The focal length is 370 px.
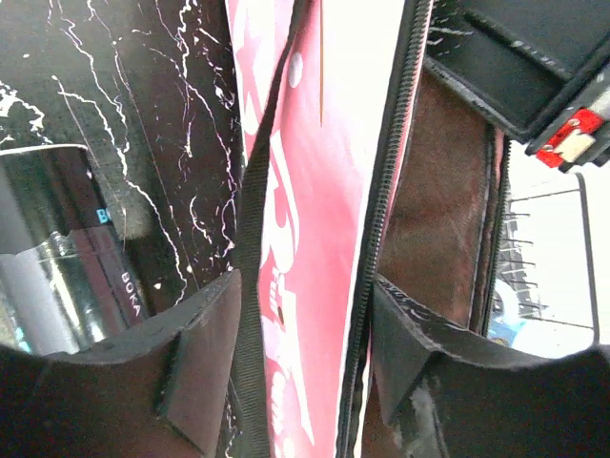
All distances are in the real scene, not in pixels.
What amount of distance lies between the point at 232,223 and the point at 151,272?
0.075 meters

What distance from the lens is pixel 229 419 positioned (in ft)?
1.030

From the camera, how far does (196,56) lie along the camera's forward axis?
293 millimetres

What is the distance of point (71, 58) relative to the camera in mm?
245

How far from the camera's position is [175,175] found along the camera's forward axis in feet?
0.937

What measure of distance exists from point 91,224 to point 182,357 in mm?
157

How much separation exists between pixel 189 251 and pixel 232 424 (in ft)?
0.504

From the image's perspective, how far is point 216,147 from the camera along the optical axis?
304 millimetres

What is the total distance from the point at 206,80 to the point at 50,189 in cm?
15.7

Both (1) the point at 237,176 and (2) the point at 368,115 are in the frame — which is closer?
(2) the point at 368,115

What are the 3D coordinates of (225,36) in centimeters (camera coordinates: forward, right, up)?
(30.7, -6.7, 16.3)

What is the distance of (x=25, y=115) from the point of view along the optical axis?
0.759ft

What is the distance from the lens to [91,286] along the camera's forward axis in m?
0.200

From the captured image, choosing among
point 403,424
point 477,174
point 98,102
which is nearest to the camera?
point 403,424

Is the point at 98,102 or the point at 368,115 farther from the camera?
the point at 98,102

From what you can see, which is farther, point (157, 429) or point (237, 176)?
point (237, 176)

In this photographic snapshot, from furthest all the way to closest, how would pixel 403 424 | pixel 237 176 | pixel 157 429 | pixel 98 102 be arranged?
1. pixel 237 176
2. pixel 98 102
3. pixel 403 424
4. pixel 157 429

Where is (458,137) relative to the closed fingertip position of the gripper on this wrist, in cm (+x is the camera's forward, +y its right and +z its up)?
(0.8, 6.7, 5.9)

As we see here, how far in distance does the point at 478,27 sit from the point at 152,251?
245 mm

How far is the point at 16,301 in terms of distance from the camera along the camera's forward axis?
19.0 cm

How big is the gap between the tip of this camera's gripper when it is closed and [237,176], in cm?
18.8

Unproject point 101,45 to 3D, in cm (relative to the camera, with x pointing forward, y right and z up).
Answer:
(25.5, -14.2, 13.0)

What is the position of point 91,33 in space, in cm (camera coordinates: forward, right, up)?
(25.1, -14.7, 13.6)

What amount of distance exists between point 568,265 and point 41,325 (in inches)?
23.32

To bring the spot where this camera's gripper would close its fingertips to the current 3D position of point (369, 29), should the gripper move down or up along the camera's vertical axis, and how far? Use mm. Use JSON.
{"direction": "up", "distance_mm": 89}

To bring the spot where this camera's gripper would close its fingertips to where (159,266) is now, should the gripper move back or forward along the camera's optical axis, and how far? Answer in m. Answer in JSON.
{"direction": "forward", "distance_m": 0.131}

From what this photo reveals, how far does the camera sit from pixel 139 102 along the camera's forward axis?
26.9 centimetres
